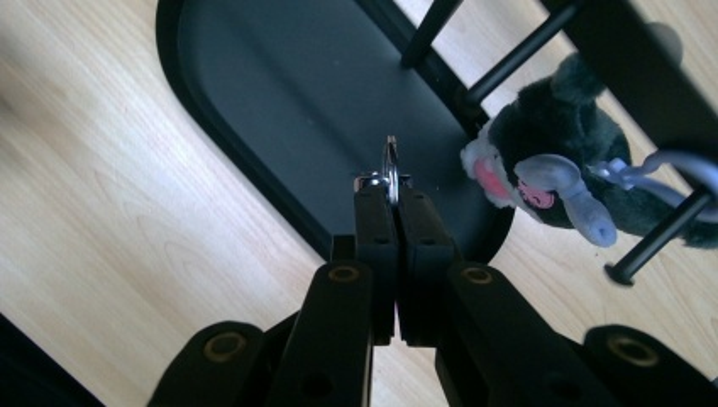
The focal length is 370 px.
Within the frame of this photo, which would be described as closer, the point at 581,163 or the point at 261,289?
the point at 581,163

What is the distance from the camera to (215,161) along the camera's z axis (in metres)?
0.285

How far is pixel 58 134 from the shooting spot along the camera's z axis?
0.923 ft

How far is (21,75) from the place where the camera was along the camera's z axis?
27.6 centimetres

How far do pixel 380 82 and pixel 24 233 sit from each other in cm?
30.4

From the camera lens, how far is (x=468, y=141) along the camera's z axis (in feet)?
0.926

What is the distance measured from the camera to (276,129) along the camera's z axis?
0.281 meters

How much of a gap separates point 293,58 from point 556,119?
0.195 meters

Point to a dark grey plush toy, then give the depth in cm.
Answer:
[551, 178], 15.9 cm

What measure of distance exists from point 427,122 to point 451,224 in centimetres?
8.1

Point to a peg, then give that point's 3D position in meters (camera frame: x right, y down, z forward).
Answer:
(661, 243), at (0.090, 0.012, 0.109)

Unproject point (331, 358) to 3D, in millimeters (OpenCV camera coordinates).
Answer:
(-4, 22, 53)

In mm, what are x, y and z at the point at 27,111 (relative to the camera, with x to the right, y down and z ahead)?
(-252, -70, 279)

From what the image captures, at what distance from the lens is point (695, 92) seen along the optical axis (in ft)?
0.307

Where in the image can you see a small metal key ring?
[390,168]

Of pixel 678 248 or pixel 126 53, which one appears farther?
pixel 678 248

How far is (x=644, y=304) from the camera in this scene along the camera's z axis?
11.97 inches

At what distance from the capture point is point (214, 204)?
289mm

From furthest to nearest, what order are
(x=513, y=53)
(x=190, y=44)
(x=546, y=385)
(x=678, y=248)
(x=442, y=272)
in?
1. (x=678, y=248)
2. (x=190, y=44)
3. (x=513, y=53)
4. (x=442, y=272)
5. (x=546, y=385)

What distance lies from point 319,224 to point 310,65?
0.397 ft
